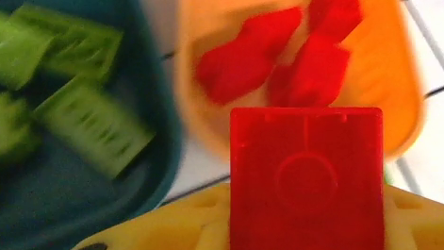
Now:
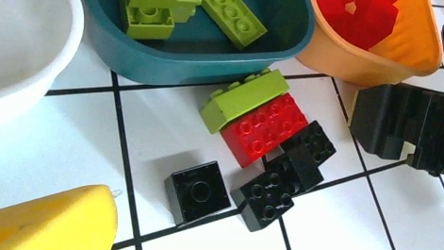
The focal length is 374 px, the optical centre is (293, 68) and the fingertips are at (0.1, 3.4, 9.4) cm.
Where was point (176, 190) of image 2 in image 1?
out of view
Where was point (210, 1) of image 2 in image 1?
[63, 119]
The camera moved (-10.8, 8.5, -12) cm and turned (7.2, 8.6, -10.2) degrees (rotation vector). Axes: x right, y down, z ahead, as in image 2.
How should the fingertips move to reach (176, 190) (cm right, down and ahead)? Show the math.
Same point in image 1: out of view, so can't triangulate
Estimated depth ≈ 22.5 cm
Right of the camera = (x - centre x) * depth / focal length = (176 - 293) * 22.5 / 374 = -7.0 cm
Down from the camera = (y - centre y) * depth / focal length = (190 - 68) * 22.5 / 374 = 7.3 cm
Offset = (right, down, depth) - fingertips = (-7.0, 7.3, 22.5) - (0.1, 3.4, 9.4) = (-7.1, 3.9, 13.1) cm
Between the fingers? no
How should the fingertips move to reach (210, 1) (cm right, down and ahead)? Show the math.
Same point in image 1: (63, 119)
Lens distortion: small
With the camera's turn undone = (63, 119) rotated by (-7.2, -8.6, 10.2) degrees = (-40, 123)
Parallax in x = -40 - 210 = -250 px
Pixels from centre = -40 - 293 = -333 px
Depth = (focal length * move right - pixels from centre * move ahead) / parallax = (374 * (-10.8) - (-333) * (-12)) / (-250) = (-4039.2 - 3996) / (-250) = -8035.2 / (-250) = 32.1 cm
Right of the camera = (x - centre x) * depth / focal length = (210 - 293) * 32.1 / 374 = -7.1 cm
Down from the camera = (y - centre y) * depth / focal length = (1 - 68) * 32.1 / 374 = -5.8 cm
Offset = (right, down, depth) - fingertips = (-7.1, -5.8, 32.1) - (0.1, 3.4, 9.4) = (-7.2, -9.2, 22.7) cm
Between the fingers? no
